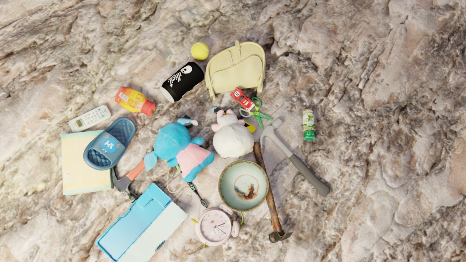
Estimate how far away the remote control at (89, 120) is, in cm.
111.2
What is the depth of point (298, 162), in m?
1.136
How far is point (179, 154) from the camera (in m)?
1.006
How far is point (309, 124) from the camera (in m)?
1.168
